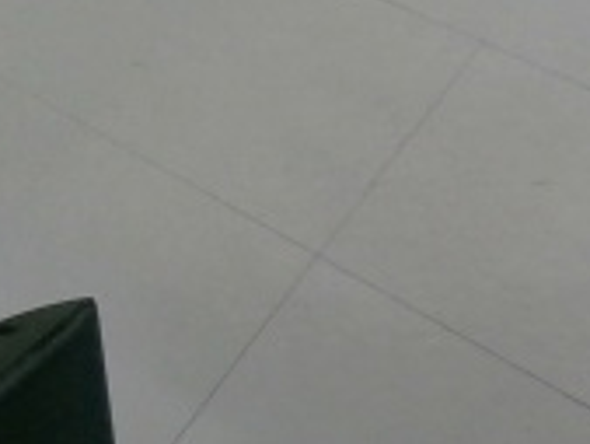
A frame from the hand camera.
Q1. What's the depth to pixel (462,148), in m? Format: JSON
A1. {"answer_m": 0.226}

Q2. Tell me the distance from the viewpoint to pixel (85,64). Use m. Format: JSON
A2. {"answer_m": 0.264}

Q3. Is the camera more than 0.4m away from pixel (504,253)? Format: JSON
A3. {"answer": false}

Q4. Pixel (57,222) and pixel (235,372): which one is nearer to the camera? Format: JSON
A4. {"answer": "pixel (235,372)"}

